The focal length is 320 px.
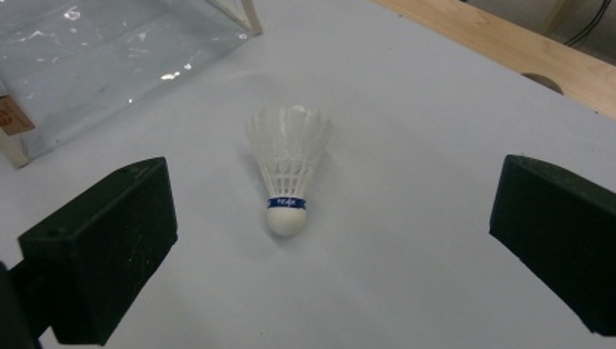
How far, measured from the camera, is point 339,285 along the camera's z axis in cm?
20.4

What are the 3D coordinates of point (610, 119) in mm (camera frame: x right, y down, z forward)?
(247, -45, 260)

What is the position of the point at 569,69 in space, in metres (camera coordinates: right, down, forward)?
(0.263, -0.106, 0.321)

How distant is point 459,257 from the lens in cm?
20.9

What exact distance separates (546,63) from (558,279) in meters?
0.346

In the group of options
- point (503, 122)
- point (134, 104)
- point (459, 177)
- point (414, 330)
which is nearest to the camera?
point (414, 330)

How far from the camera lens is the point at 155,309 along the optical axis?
0.658 feet

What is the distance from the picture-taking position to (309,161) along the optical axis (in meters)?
0.217

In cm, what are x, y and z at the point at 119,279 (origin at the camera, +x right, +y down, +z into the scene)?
(-3.8, 2.2, 6.6)

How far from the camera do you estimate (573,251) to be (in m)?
0.068

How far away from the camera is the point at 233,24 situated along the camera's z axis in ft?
1.132

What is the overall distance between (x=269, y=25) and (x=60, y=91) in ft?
0.698

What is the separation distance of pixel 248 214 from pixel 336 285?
78 millimetres

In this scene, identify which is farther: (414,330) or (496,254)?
(496,254)

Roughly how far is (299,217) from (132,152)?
156mm

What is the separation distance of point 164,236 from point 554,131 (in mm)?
297

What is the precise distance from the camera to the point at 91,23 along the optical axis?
36.0cm

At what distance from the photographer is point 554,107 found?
0.882ft

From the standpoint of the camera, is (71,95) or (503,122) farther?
(71,95)

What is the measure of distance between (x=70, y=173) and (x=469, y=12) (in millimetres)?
441

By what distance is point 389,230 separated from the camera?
8.69 inches

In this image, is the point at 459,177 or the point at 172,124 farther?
the point at 172,124

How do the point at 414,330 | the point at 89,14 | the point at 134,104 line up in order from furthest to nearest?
the point at 89,14
the point at 134,104
the point at 414,330
